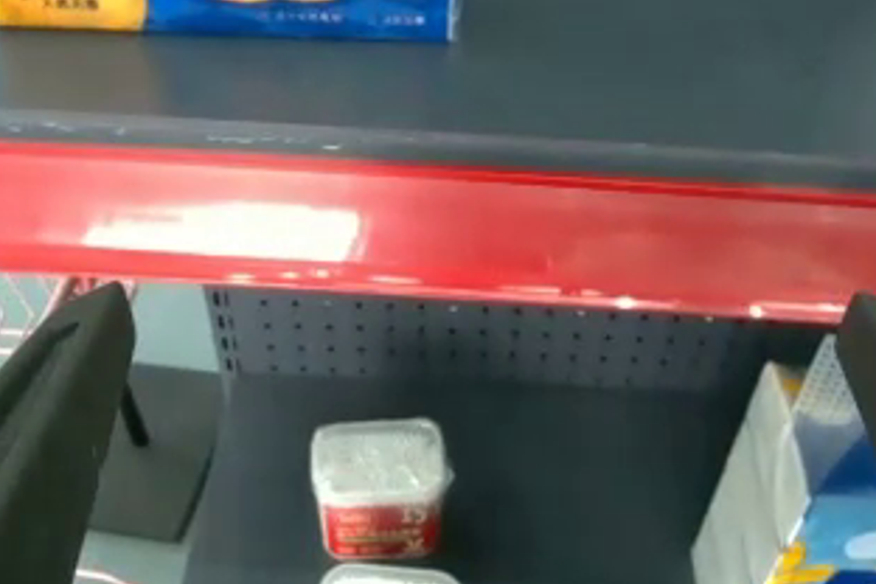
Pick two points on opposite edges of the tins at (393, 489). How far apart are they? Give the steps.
Real span ≈ 8.8 cm
Edge pixels: (313, 489), (447, 489)
Span in the image = 447 - 313 = 134 px
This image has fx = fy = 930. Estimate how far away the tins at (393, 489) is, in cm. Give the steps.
Distance from the camera = focal length × real span / span in the image = 930 × 8.8 / 134 = 61.1 cm
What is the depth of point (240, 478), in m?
0.689
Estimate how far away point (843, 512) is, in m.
0.464
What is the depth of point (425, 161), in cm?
27.6
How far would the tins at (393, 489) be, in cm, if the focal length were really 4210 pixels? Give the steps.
Distance from the camera = focal length × real span / span in the image = 4210 × 8.8 / 134 = 276.5 cm
